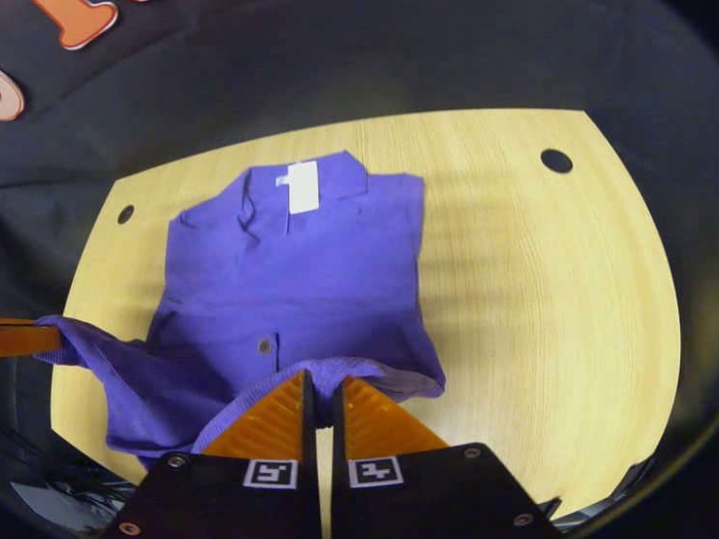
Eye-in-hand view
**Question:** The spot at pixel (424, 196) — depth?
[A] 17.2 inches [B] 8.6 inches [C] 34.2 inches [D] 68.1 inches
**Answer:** [A] 17.2 inches

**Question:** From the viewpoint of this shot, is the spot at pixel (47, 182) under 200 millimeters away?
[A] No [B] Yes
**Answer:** [A] No

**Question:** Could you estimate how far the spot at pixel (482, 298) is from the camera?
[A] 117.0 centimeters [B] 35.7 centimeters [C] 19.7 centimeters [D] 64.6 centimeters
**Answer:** [B] 35.7 centimeters

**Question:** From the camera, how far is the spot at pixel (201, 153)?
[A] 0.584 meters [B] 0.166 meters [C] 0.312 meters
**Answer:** [A] 0.584 meters

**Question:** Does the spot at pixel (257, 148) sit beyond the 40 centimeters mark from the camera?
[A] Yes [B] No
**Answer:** [A] Yes

